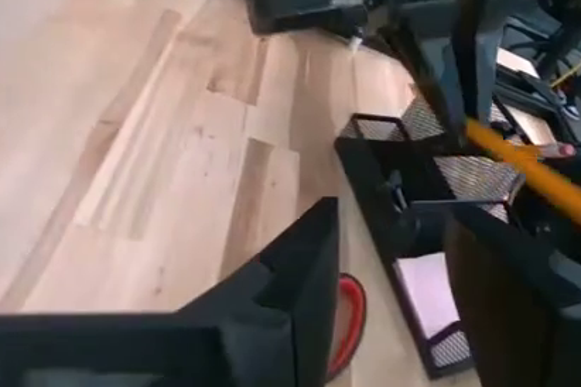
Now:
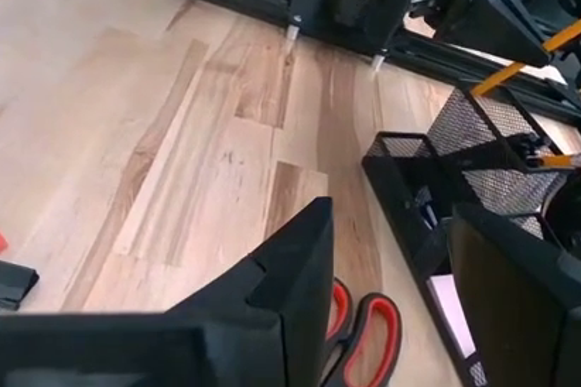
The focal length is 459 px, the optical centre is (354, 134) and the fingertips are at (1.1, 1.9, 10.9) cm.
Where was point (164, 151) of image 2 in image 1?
[131, 122]
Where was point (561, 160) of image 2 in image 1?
[531, 150]
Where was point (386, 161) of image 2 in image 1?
[359, 143]
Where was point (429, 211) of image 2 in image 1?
[399, 194]
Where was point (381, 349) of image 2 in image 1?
[345, 329]
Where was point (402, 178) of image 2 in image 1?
[374, 161]
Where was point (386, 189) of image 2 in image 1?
[357, 171]
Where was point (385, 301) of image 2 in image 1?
[351, 282]
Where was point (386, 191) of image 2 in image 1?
[357, 172]
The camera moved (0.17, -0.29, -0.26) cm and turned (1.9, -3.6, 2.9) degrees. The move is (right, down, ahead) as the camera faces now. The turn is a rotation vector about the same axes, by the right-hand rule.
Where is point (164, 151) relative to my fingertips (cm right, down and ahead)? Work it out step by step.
Match in image 1: (131, 122)
Lens distortion: small
With the camera's turn undone = (131, 122) rotated by (-1.9, 3.6, -2.9) degrees = (166, 148)
Shift in y = 148 − 151 = -3 px, too small to triangulate
Estimated depth ≈ 33.1 cm
Right of the camera = (x − centre x) × depth ÷ focal length = (164 − 354) × 33.1 ÷ 459 = -13.7 cm
Down from the camera = (y − centre y) × depth ÷ focal length = (151 − 134) × 33.1 ÷ 459 = 1.2 cm
Offset = (right, down, depth) − fingertips = (-13.7, 1.2, 33.1) − (1.1, 1.9, 10.9) = (-14.8, -0.7, 22.2) cm
If I closed now, would that point be between the fingertips? no
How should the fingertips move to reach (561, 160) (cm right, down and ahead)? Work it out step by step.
Match in image 1: (531, 150)
Lens distortion: small
With the camera's turn undone = (531, 150) rotated by (-1.9, 3.6, -2.9) degrees = (566, 156)
Shift in x = 566 − 561 = 5 px, too small to triangulate
Estimated depth ≈ 31.1 cm
Right of the camera = (x − centre x) × depth ÷ focal length = (561 − 354) × 31.1 ÷ 459 = 14.0 cm
Down from the camera = (y − centre y) × depth ÷ focal length = (160 − 134) × 31.1 ÷ 459 = 1.8 cm
Offset = (right, down, depth) − fingertips = (14.0, 1.8, 31.1) − (1.1, 1.9, 10.9) = (12.9, -0.1, 20.2) cm
If I closed now, would that point be between the fingertips? no
